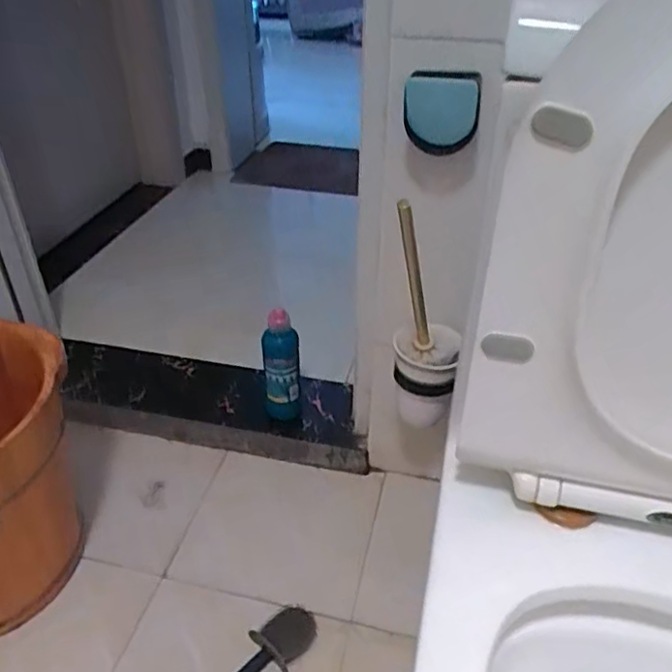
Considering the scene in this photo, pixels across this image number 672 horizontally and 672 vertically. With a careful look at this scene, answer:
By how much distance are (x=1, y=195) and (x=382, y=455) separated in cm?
79.4

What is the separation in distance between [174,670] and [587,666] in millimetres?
527

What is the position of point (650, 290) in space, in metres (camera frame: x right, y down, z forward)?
(0.236, -0.035, 0.467)

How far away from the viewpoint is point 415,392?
34.72 inches

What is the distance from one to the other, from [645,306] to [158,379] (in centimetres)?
98.3

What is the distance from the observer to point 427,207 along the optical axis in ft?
2.876

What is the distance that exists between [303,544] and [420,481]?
239 millimetres

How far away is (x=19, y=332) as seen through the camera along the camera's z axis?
0.837 metres

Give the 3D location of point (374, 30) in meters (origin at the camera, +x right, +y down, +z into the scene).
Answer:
(0.049, -0.392, 0.797)

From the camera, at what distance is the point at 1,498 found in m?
0.689

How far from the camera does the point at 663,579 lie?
0.516 meters

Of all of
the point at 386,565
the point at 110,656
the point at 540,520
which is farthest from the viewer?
the point at 386,565

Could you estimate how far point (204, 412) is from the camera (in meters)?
1.200

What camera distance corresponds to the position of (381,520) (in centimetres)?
103.5

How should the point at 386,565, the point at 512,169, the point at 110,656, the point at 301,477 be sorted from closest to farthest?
the point at 512,169
the point at 110,656
the point at 386,565
the point at 301,477

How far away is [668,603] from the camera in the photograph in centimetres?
50.6

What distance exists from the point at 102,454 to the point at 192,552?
258 millimetres

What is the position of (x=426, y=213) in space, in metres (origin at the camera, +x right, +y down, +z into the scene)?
(0.129, -0.174, 0.884)

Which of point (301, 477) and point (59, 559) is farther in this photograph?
point (301, 477)

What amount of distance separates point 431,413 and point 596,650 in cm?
34.7

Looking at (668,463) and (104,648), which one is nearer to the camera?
(668,463)

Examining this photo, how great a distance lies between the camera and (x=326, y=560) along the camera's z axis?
3.201 ft

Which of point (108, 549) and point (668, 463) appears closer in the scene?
point (668, 463)
